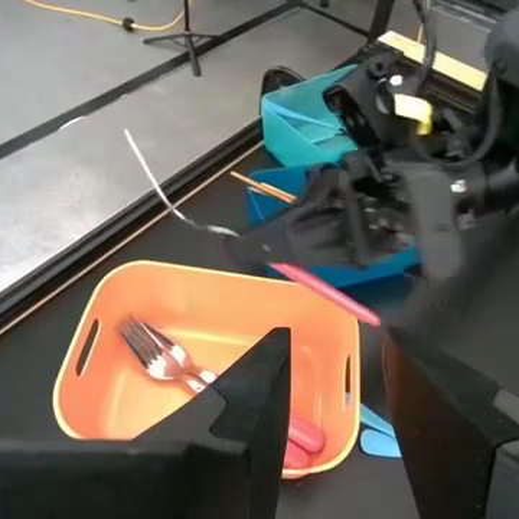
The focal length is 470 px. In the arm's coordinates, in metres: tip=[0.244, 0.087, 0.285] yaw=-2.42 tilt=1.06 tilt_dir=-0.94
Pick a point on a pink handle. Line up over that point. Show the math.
Pink handle: at (173, 365)
Going straight down, the gripper lands: below the image
Gap right in the image ≈ -0.069 m
Gap up in the image ≈ 0.133 m
Image right, in the arm's axes = (cos(yaw), sin(yaw)) = (cos(-2.42), sin(-2.42)) = (-0.751, -0.661)
Image up, in the arm's axes = (-sin(yaw), cos(yaw)) = (0.661, -0.751)
Move = gap right * image right + gap up * image up = -0.069 * (-0.751, -0.661) + 0.133 * (0.661, -0.751) = (0.140, -0.054) m
Goal = tip + move = (0.244, 0.087) + (0.140, -0.054) = (0.384, 0.033) m
Distance to move = sqrt(0.140^2 + (-0.054)^2) = 0.150 m
Lined up before the move (within 0.02 m)? 0.150 >= 0.02, so no
